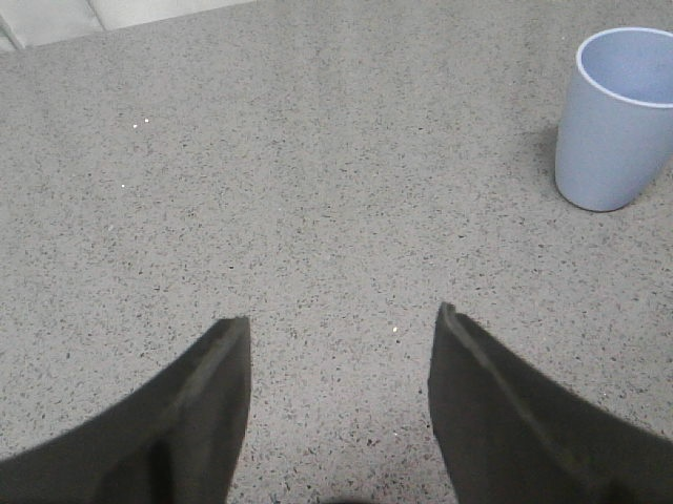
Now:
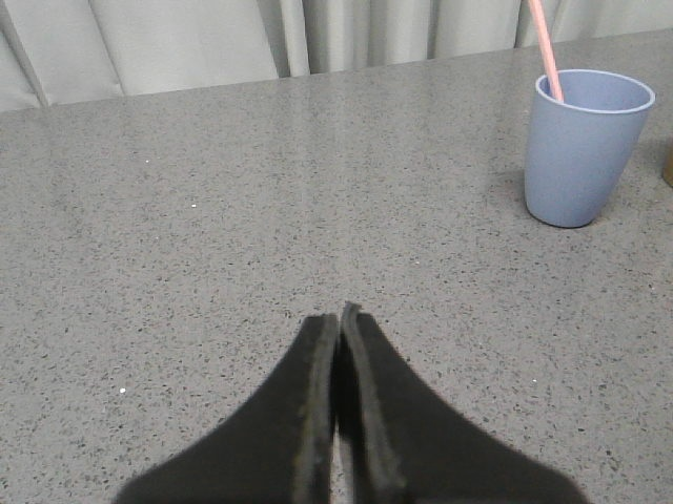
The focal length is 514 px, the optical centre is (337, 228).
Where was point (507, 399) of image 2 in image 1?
hidden
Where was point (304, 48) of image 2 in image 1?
out of view
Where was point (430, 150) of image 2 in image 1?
[449, 101]
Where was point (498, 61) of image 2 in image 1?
out of view
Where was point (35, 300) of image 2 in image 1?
[33, 317]
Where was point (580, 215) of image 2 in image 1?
[617, 199]
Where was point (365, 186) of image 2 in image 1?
[375, 156]
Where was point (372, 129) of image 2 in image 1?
[383, 71]
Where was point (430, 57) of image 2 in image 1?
out of view
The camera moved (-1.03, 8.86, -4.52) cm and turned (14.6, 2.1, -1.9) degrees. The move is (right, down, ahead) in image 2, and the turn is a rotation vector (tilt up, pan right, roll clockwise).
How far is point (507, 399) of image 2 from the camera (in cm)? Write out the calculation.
Same point in image 1: hidden, so can't triangulate
Depth by eye ≈ 28.8 cm
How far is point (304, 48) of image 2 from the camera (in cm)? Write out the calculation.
Same point in image 1: out of view, so can't triangulate
Depth by eye ≈ 68.2 cm
